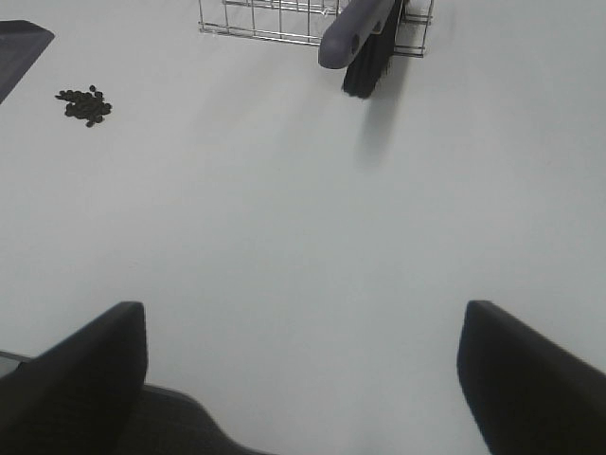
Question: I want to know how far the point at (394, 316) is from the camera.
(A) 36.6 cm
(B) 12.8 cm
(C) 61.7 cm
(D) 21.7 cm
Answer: (A) 36.6 cm

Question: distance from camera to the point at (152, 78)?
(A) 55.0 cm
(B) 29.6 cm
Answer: (A) 55.0 cm

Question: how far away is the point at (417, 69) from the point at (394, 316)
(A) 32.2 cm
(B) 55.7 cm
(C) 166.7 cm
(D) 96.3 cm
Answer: (A) 32.2 cm

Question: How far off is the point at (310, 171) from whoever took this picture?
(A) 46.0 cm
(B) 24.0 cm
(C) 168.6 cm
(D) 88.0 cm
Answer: (A) 46.0 cm

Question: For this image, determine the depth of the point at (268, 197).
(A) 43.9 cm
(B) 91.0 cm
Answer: (A) 43.9 cm

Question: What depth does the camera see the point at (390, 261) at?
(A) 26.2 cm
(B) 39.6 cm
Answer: (B) 39.6 cm

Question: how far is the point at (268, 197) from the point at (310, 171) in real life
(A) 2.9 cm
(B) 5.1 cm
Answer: (B) 5.1 cm

